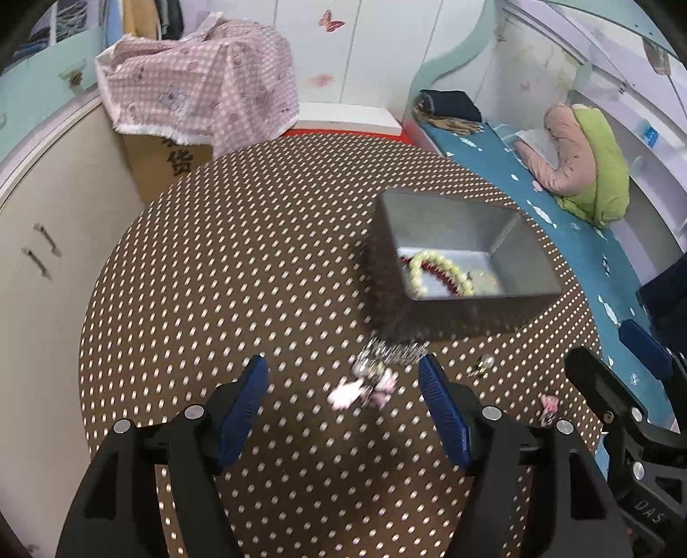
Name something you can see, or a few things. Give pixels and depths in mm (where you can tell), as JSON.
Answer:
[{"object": "grey metal box", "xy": [458, 312], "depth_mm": 160}, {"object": "pink checked cloth", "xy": [199, 96], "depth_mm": 539}, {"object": "cream bead bracelet", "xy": [436, 270]}, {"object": "pearl earring", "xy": [484, 363], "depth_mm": 188}, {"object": "round dotted table", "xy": [238, 268], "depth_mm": 219}, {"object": "small pink clip", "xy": [548, 408], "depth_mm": 169}]

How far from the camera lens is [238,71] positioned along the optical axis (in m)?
0.559

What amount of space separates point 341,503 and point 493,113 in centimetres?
197.0

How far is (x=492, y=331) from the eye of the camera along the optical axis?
203 millimetres

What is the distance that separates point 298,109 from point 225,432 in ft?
4.475

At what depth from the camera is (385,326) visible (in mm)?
180

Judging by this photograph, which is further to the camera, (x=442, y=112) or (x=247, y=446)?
(x=442, y=112)

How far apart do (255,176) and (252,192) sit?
0.033 metres

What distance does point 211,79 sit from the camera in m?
0.521

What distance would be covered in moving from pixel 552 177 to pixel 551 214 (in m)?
0.259

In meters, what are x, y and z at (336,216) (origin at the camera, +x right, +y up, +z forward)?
(-0.007, 0.063, 0.269)

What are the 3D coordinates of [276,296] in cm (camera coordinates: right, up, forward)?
(-5.3, -1.3, 20.9)

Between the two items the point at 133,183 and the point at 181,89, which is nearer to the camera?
the point at 181,89

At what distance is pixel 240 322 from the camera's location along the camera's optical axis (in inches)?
7.53

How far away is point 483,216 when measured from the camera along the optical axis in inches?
8.67

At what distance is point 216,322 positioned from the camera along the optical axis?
0.189 m

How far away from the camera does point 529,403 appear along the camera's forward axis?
17.6cm

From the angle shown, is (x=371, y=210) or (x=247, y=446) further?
(x=371, y=210)
